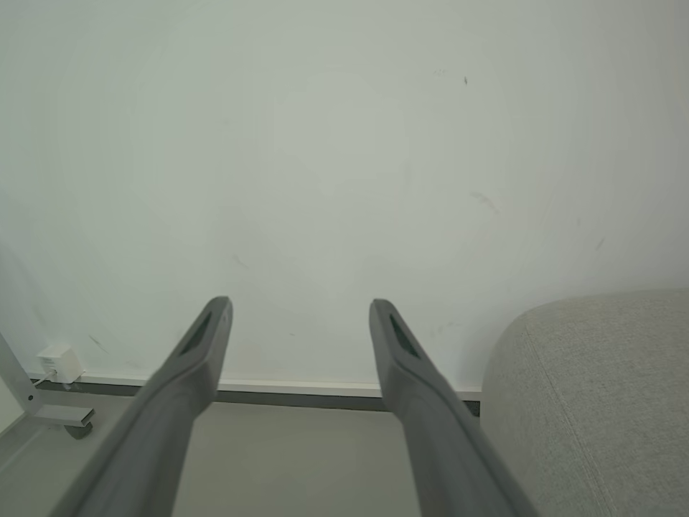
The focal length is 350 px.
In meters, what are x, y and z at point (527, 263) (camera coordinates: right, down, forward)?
(0.280, 0.010, 0.572)

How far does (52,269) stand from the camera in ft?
2.41

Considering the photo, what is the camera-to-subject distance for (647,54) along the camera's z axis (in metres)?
0.45

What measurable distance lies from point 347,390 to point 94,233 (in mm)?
629

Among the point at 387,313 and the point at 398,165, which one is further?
the point at 398,165

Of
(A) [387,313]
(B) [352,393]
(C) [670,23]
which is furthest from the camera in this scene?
(B) [352,393]

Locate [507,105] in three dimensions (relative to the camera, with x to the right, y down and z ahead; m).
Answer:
(0.211, -0.200, 0.495)

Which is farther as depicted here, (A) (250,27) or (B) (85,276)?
(B) (85,276)

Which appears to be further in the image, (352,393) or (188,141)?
(352,393)

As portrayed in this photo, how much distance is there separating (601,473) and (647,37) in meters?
0.48

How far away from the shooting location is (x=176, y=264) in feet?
2.22

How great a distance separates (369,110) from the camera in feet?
1.71

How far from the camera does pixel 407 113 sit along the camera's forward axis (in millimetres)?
516

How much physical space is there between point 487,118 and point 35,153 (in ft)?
2.66

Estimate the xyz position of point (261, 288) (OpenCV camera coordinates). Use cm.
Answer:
(-16.6, 5.8, 66.8)

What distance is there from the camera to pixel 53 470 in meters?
0.66

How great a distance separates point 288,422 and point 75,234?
0.62m

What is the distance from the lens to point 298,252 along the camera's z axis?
62.5 cm

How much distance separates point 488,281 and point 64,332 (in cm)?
100.0

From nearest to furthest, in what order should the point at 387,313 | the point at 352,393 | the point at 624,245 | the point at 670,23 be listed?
1. the point at 387,313
2. the point at 670,23
3. the point at 624,245
4. the point at 352,393

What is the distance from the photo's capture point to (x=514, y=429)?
355 millimetres

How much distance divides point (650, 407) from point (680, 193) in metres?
0.37

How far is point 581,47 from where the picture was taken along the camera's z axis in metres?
0.46
